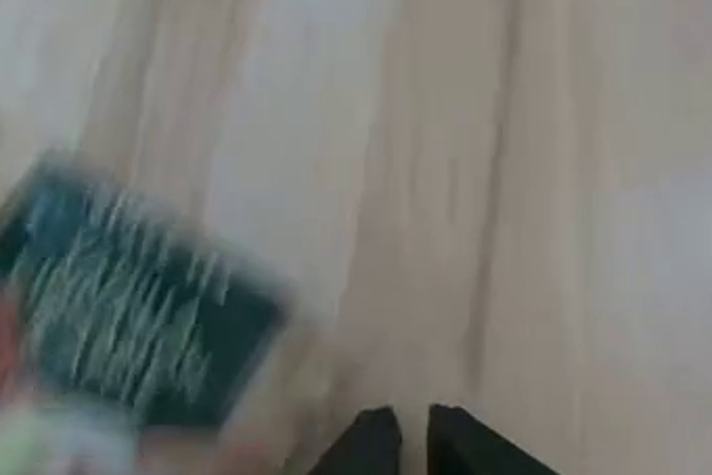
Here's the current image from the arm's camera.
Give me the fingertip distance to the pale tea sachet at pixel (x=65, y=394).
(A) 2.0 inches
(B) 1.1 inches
A
